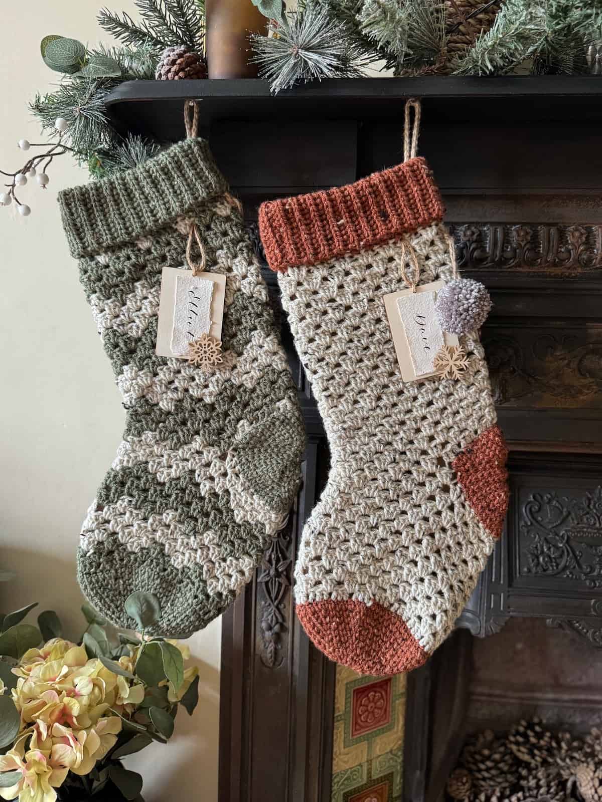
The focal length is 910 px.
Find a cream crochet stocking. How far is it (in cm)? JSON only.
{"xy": [385, 427], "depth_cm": 82.3}
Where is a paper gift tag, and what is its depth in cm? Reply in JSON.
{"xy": [417, 330], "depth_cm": 81.7}
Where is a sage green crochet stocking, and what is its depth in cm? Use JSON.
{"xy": [180, 407], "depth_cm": 83.1}
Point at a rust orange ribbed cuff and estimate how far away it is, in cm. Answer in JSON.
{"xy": [349, 216], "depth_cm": 82.1}
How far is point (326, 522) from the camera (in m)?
0.814
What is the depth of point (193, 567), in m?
0.811
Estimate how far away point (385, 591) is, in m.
0.812
